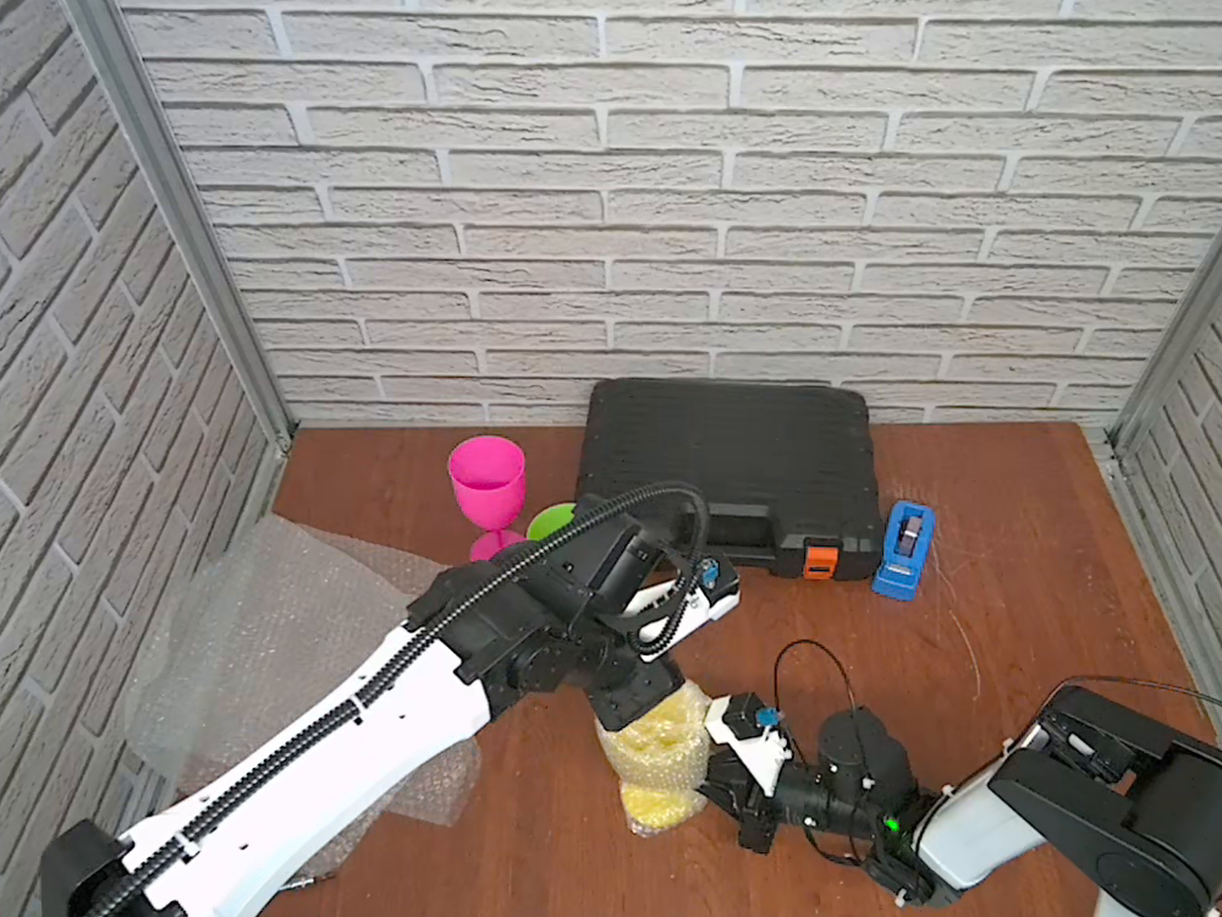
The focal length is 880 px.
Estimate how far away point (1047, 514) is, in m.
1.15
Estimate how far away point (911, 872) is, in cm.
70.4
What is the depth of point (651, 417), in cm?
117.3
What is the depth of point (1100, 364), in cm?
118.1
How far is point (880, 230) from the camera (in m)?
1.03
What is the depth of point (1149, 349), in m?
1.16
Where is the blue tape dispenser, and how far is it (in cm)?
(908, 533), 105.6 cm
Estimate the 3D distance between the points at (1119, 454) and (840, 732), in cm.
77.2
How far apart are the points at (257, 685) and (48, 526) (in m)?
0.27
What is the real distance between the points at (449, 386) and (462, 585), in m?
0.75
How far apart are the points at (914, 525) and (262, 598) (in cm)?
77.4
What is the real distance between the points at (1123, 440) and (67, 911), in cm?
128.5
